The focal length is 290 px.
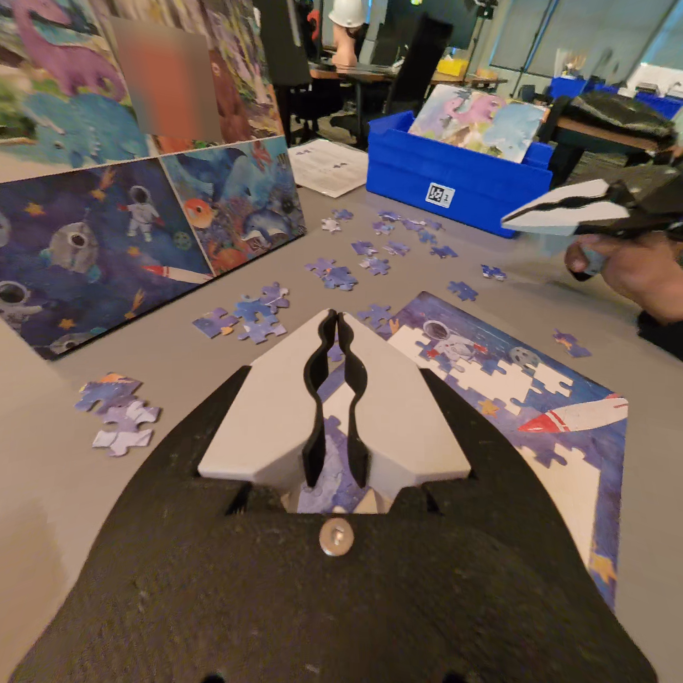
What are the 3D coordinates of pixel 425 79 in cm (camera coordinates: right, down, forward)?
(56.5, -175.3, 191.8)

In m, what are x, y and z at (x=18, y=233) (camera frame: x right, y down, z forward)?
(-0.211, -0.071, 0.187)

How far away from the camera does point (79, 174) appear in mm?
205

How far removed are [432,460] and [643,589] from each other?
216 millimetres

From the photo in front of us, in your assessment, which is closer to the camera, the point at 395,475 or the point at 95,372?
the point at 395,475

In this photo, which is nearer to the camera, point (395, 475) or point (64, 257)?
point (395, 475)

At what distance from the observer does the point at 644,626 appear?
15.5 cm

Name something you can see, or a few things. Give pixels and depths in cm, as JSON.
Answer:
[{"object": "grey table", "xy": [148, 354], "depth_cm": 23.1}]

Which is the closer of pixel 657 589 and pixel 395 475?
pixel 395 475

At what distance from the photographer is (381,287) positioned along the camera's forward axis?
33.5 cm

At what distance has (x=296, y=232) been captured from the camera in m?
0.38

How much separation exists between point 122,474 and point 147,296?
15.1 cm

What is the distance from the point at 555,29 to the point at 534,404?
24.346 ft

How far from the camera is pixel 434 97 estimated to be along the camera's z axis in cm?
57.8

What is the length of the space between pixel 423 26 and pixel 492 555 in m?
2.33

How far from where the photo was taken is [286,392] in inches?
3.36

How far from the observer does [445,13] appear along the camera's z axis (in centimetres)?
432.9

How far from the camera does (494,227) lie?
46.6cm
